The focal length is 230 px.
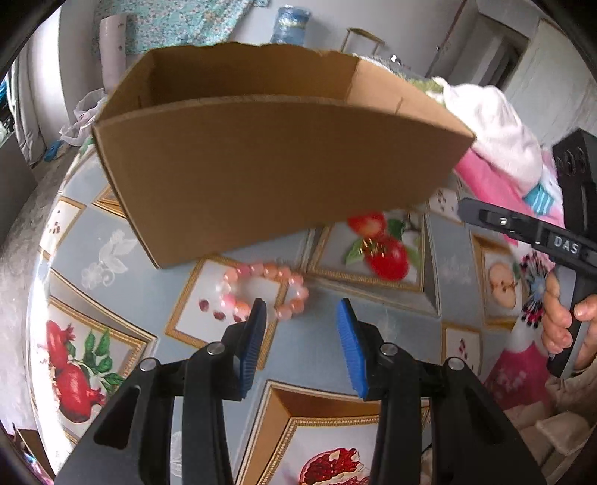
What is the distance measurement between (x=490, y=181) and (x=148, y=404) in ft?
1.726

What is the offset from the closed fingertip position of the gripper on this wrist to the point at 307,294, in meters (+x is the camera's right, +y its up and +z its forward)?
(0.006, 0.006, 0.022)

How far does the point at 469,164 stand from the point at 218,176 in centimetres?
45.9

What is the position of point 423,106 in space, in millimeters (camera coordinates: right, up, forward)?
(149, 172, 203)

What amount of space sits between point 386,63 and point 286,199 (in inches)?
32.08

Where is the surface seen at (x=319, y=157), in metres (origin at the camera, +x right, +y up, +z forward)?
(0.011, 0.050, 0.115)

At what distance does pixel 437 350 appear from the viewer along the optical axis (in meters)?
0.154

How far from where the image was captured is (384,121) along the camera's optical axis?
0.341 ft

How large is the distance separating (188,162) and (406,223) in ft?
0.701

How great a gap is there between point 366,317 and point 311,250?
0.217 ft

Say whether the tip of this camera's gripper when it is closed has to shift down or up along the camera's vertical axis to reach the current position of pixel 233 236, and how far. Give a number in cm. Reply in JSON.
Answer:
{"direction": "up", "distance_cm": 4.4}

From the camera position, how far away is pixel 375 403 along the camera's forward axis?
125mm

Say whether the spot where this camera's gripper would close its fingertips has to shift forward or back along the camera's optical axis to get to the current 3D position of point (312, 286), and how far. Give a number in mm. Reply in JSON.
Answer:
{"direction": "forward", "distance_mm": 32}

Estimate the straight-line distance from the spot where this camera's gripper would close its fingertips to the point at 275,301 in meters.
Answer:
0.026

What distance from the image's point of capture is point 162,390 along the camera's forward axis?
0.061 m

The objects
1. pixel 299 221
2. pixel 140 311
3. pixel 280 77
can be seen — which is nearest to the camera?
pixel 140 311

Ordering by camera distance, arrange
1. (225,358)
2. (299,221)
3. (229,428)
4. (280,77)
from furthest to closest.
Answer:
(280,77) → (299,221) → (229,428) → (225,358)

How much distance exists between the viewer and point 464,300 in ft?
0.619

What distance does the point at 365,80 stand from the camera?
10.30 inches

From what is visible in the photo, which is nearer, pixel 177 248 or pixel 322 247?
pixel 177 248

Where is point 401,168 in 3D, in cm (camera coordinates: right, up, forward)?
(7.9, 6.4, 15.7)

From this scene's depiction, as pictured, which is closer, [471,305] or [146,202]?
[146,202]

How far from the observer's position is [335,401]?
0.122 metres

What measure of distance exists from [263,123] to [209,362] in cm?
9.3

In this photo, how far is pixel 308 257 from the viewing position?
17.5 cm

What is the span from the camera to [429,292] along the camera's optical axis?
7.23 inches
